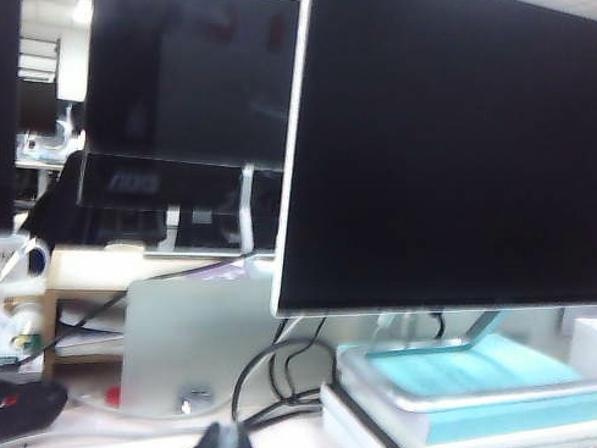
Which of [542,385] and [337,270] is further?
[542,385]

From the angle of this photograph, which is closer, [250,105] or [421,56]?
[421,56]

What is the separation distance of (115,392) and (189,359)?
10.0cm

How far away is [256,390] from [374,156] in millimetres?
332

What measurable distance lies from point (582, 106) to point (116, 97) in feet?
1.78

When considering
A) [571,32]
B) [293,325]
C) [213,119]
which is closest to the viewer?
[571,32]

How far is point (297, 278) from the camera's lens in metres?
0.49

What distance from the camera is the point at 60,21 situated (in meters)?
4.02

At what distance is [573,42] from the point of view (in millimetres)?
589

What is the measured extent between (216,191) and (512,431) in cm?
46.1

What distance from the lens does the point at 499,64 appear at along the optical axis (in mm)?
555

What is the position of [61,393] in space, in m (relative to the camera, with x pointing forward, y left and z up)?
(0.582, 0.250, -0.180)

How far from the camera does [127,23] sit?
0.68 m

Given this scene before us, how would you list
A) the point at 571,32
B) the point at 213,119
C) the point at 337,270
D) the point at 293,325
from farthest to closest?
the point at 213,119, the point at 293,325, the point at 571,32, the point at 337,270

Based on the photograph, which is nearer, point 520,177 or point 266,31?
point 520,177

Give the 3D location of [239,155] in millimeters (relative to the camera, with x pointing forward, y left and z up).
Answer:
(774, 82, 96)

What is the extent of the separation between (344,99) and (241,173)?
318 millimetres

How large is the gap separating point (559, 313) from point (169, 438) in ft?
2.05

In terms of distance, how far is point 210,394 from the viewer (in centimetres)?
65.9

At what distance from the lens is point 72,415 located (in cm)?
60.9

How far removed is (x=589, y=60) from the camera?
1.979ft

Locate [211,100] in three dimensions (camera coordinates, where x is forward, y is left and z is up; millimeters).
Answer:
(744, 117, 167)

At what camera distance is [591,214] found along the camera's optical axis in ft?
2.12
